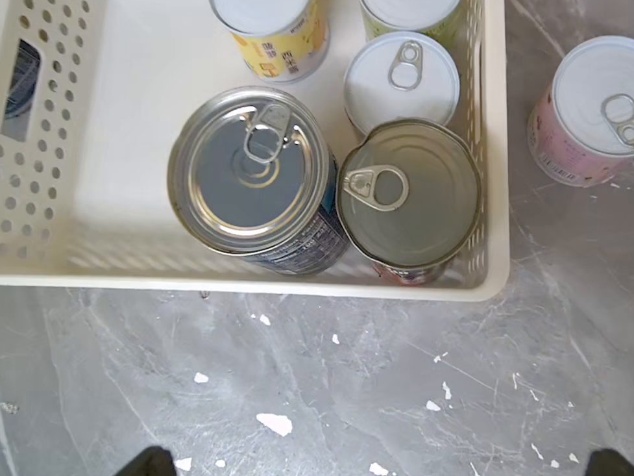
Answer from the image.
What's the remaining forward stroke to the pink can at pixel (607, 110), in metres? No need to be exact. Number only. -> 0.21
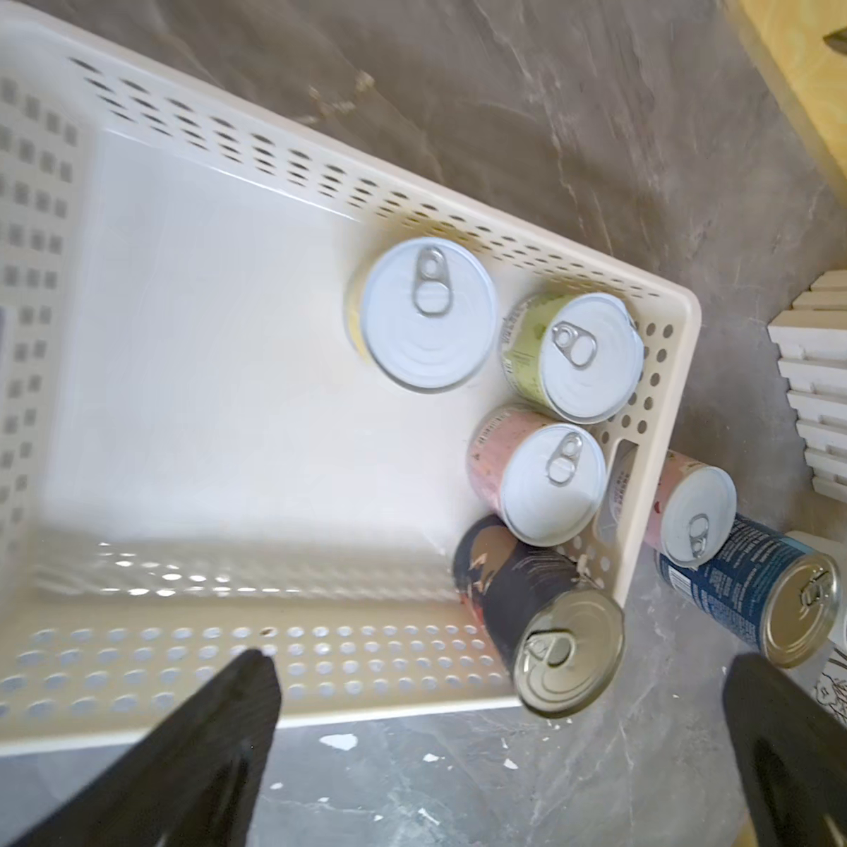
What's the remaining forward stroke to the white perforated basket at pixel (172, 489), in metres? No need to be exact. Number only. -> 0.16
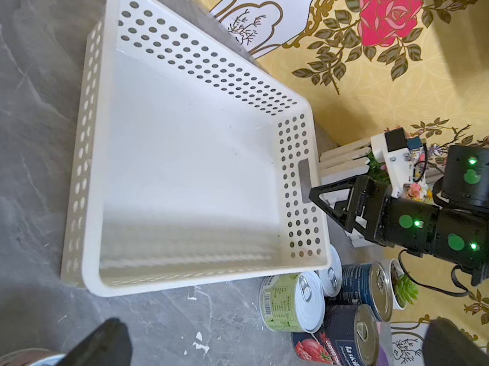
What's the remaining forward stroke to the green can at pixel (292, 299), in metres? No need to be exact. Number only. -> 0.23
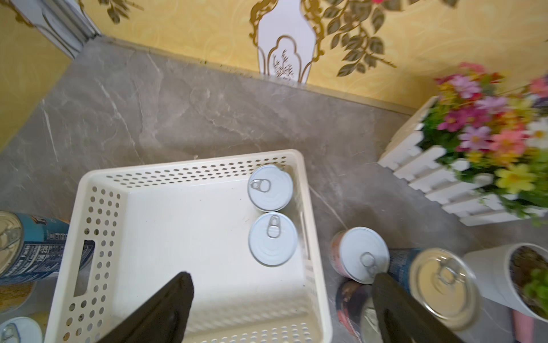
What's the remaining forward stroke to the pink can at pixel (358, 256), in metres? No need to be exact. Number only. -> 0.14
